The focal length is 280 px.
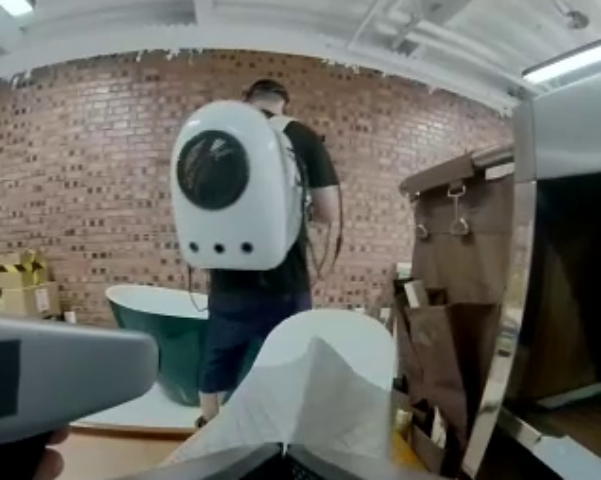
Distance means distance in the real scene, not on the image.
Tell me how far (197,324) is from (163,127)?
1487 millimetres

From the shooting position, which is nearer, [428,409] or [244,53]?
[428,409]

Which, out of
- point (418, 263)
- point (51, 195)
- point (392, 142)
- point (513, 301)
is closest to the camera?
point (513, 301)

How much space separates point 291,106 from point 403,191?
1.933m

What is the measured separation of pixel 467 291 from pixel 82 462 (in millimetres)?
555

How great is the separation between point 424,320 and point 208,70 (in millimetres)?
2377

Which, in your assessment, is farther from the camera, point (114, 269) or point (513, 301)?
point (114, 269)

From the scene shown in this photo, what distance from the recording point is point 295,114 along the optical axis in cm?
219.0

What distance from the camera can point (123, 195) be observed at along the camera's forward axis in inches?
75.01

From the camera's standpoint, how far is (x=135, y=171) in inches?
75.86

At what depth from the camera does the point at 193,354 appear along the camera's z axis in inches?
54.14

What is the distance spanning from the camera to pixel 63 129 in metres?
1.799

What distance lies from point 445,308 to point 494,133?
320.9 cm

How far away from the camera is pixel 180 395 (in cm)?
142.8

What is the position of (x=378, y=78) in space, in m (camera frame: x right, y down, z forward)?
(0.662, -1.400, 2.356)

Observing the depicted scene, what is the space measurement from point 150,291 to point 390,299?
6.199 ft

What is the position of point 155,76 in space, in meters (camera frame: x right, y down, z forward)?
(-1.061, -1.287, 1.969)

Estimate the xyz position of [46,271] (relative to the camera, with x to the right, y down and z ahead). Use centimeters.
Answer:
(-184.8, 13.4, 165.4)

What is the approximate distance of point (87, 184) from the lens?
1.844 metres

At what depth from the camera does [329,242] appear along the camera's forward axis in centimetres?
223.6

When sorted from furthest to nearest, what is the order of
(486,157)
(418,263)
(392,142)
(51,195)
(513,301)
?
(392,142) → (51,195) → (418,263) → (486,157) → (513,301)

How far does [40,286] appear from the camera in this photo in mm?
1519

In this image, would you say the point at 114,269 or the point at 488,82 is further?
the point at 488,82
